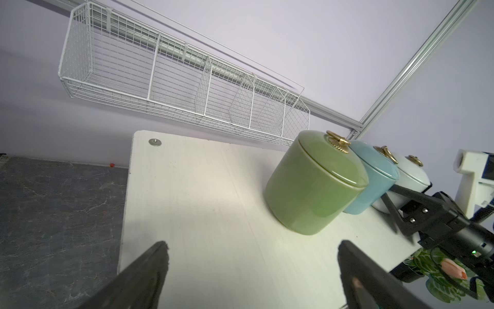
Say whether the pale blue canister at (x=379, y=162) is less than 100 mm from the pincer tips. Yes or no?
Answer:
no
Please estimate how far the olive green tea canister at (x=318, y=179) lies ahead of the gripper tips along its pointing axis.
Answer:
6.1 cm
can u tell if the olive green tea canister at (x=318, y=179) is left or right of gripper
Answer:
right
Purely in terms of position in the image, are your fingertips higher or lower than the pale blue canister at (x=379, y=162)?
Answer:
lower
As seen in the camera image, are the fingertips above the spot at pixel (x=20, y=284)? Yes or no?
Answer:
yes
